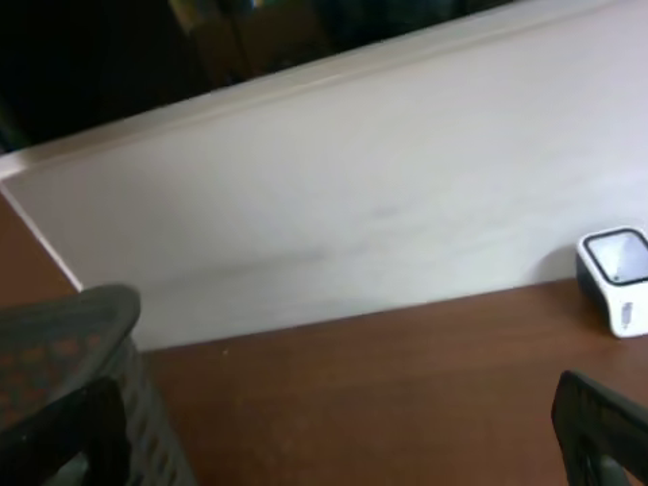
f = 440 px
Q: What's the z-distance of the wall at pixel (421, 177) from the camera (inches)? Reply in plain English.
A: In camera coordinates, the wall at pixel (421, 177) has a depth of 23.8 inches.
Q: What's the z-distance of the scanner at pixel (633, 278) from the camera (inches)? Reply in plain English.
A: In camera coordinates, the scanner at pixel (633, 278) has a depth of 20.2 inches.
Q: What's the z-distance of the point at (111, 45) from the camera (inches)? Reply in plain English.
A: In camera coordinates, the point at (111, 45) has a depth of 27.7 inches.
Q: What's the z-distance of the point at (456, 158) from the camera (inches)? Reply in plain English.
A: In camera coordinates, the point at (456, 158) has a depth of 23.0 inches.
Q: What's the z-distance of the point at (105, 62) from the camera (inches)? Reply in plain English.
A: In camera coordinates, the point at (105, 62) has a depth of 28.3 inches.
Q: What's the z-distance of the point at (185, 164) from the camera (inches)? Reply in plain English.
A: In camera coordinates, the point at (185, 164) has a depth of 25.1 inches.
